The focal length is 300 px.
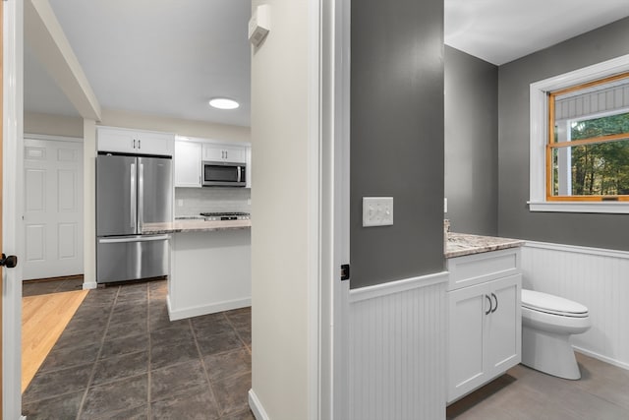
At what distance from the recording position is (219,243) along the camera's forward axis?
3148mm

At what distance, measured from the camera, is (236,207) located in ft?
18.5

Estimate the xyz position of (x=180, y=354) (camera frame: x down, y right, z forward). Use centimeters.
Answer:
(111, -103, 227)

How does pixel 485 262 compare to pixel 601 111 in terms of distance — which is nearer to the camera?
pixel 485 262

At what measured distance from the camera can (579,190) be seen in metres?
2.55

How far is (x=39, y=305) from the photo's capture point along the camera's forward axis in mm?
3346

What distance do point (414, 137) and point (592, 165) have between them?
2.20 metres

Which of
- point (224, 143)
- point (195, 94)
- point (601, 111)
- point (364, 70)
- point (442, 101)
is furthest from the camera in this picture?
point (224, 143)

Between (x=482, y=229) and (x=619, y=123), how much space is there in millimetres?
1279

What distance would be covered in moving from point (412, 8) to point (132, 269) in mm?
4613

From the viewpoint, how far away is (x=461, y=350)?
5.13ft

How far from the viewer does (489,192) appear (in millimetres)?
2895

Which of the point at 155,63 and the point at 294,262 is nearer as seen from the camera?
the point at 294,262

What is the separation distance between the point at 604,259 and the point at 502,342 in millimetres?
1296

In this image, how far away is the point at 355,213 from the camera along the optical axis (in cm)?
116

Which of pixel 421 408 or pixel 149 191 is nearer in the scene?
pixel 421 408

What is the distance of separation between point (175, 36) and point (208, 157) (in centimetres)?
270

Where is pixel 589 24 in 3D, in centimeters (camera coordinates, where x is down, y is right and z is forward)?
(-143, 211, 227)

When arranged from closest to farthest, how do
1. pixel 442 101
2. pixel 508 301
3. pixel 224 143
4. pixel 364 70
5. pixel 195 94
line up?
pixel 364 70 < pixel 442 101 < pixel 508 301 < pixel 195 94 < pixel 224 143

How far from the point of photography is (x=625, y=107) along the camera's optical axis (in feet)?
7.51

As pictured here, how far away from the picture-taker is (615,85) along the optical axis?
7.67 ft

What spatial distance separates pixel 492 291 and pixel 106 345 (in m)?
2.86

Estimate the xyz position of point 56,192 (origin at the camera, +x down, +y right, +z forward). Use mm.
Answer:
(-277, -4034, 4621)
